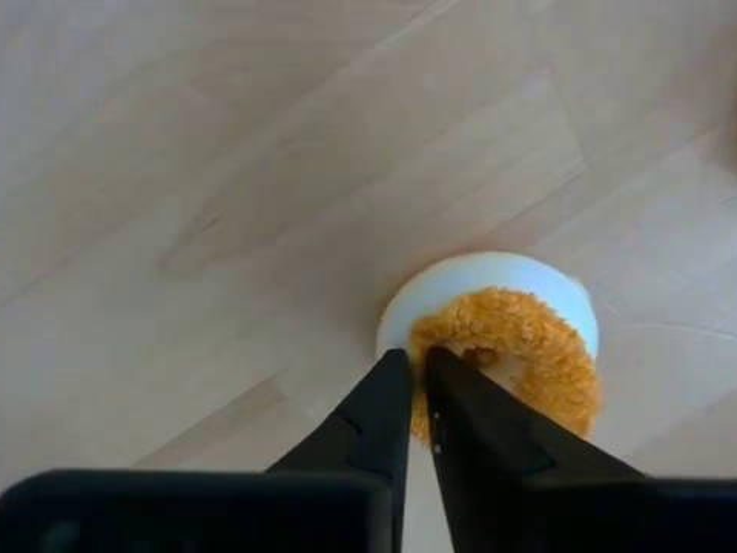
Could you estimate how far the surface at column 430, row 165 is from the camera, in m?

0.112 m

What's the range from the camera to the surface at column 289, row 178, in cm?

10.5 cm

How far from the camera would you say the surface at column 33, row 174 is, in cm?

9.5 cm

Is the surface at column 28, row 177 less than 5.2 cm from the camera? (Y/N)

N

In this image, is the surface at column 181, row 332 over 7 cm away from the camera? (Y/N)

Y

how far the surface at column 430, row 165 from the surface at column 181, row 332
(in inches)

2.7 in

